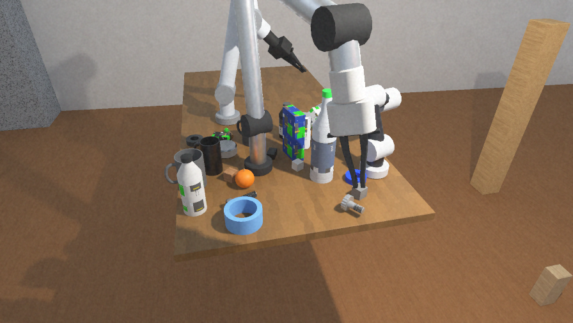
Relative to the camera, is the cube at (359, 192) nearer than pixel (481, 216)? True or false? true
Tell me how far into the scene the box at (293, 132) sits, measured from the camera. about 1.15 m
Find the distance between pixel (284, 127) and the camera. about 1.21 m
